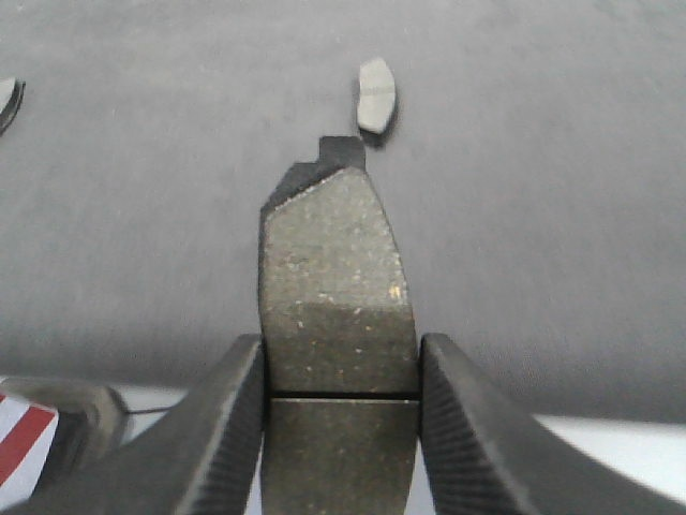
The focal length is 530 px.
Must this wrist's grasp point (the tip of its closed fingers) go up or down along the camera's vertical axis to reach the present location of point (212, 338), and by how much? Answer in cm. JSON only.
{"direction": "down", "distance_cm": 3.8}

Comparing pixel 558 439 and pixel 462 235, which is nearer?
pixel 558 439

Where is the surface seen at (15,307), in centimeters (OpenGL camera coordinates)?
(-24.2, -5.0, -40.0)

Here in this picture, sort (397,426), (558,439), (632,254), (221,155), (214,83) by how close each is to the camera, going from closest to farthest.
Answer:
(558,439) < (397,426) < (632,254) < (221,155) < (214,83)

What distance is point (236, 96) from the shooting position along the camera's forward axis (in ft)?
1.71

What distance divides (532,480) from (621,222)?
1.204 feet

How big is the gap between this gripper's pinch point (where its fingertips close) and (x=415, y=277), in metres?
0.26

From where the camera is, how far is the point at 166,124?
1.655 ft

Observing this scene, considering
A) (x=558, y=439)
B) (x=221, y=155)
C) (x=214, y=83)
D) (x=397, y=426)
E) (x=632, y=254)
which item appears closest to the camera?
(x=558, y=439)

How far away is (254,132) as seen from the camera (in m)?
0.48

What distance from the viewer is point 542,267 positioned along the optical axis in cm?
36.8

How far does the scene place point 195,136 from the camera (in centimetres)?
48.9

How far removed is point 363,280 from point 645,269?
31.7 cm

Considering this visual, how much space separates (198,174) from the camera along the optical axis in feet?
1.51

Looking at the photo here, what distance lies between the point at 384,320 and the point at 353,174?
0.106 feet

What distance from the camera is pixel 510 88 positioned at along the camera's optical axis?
1.596 ft

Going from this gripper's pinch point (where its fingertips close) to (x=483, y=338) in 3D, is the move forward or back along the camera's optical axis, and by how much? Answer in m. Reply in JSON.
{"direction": "forward", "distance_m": 0.223}

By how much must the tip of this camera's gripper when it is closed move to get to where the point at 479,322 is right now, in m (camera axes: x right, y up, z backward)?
(0.091, -0.024, -0.229)

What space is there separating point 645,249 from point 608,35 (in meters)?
0.26

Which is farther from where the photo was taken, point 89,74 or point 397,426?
point 89,74

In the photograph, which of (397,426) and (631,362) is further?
(631,362)

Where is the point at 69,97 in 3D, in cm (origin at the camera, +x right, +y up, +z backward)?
(-27.7, 14.6, -54.7)

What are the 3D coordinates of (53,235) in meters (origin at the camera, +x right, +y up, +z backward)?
(-0.233, 0.004, -0.435)

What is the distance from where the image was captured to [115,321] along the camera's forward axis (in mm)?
384

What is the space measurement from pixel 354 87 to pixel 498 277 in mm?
243

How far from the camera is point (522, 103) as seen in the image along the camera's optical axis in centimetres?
47.3

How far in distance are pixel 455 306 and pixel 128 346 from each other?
0.748 feet
